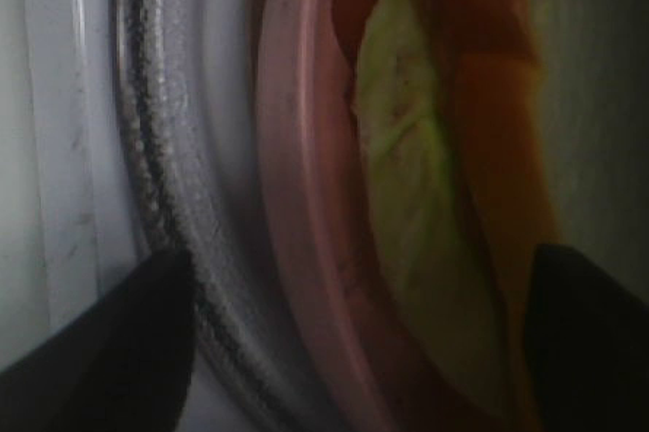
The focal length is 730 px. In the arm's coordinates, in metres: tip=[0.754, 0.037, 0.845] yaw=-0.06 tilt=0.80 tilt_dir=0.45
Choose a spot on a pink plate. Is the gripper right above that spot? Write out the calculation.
Pink plate: pixel (296, 155)
Where the gripper would land: (315, 288)
Gap right in the image ≈ -0.003 m
Gap up in the image ≈ 0.023 m
Image right, in the arm's axes = (cos(yaw), sin(yaw)) = (cos(-0.06), sin(-0.06)) = (0.998, -0.060)
Image up, in the arm's axes = (-sin(yaw), cos(yaw)) = (0.060, 0.998)
Move = gap right · image right + gap up · image up = -0.003 · (0.998, -0.060) + 0.023 · (0.060, 0.998) = (-0.002, 0.023) m
New position = tip + move = (0.754, 0.037) + (-0.002, 0.023) = (0.752, 0.060) m
Distance to move = √((-0.002)² + 0.023²) = 0.023 m
Lined up (within 0.02 m)? 0.023 ≥ 0.02, so no
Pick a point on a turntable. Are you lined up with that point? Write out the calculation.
Turntable: pixel (174, 81)
Where the gripper would land: (315, 288)
Gap right in the image ≈ -0.008 m
Gap up in the image ≈ 0.037 m
Image right, in the arm's axes = (cos(yaw), sin(yaw)) = (cos(-0.06), sin(-0.06)) = (0.998, -0.060)
Image up, in the arm's axes = (-sin(yaw), cos(yaw)) = (0.060, 0.998)
Move = gap right · image right + gap up · image up = -0.008 · (0.998, -0.060) + 0.037 · (0.060, 0.998) = (-0.006, 0.037) m
New position = tip + move = (0.754, 0.037) + (-0.006, 0.037) = (0.748, 0.074) m
Distance to move = √((-0.006)² + 0.037²) = 0.037 m
Lined up (within 0.02 m)? 0.037 ≥ 0.02, so no
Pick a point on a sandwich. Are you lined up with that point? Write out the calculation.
Sandwich: pixel (595, 81)
Where the gripper would land: (315, 288)
Gap right in the image ≈ 0.068 m
Gap up in the image ≈ 0.038 m
Image right, in the arm's axes = (cos(yaw), sin(yaw)) = (cos(-0.06), sin(-0.06)) = (0.998, -0.060)
Image up, in the arm's axes = (-sin(yaw), cos(yaw)) = (0.060, 0.998)
Move = gap right · image right + gap up · image up = 0.068 · (0.998, -0.060) + 0.038 · (0.060, 0.998) = (0.070, 0.034) m
New position = tip + move = (0.754, 0.037) + (0.070, 0.034) = (0.824, 0.071) m
Distance to move = √(0.070² + 0.034²) = 0.078 m
Lined up (within 0.02 m)? 0.078 ≥ 0.02, so no
